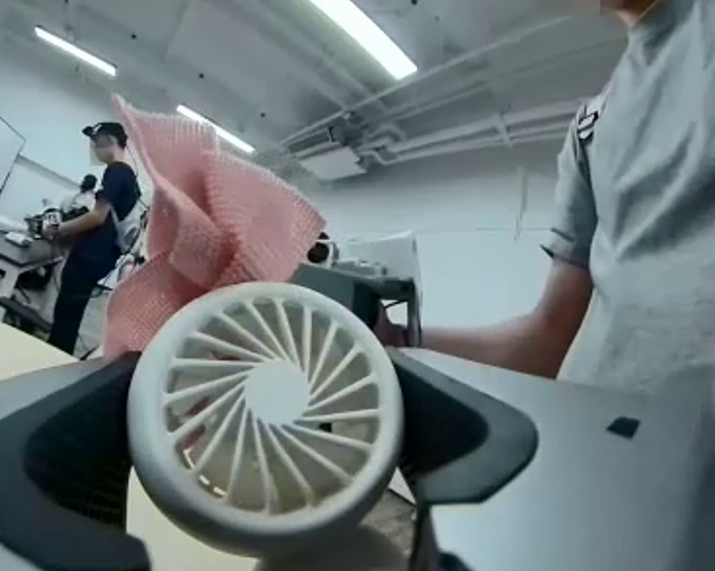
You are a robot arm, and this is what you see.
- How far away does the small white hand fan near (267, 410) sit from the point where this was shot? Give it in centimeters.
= 9.5
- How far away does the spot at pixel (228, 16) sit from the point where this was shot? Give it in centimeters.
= 181.2
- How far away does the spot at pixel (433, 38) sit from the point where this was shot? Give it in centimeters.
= 223.0
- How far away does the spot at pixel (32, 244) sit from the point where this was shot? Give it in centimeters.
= 117.3
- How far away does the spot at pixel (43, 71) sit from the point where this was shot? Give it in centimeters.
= 194.4
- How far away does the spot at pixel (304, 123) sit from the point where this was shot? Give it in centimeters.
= 377.7
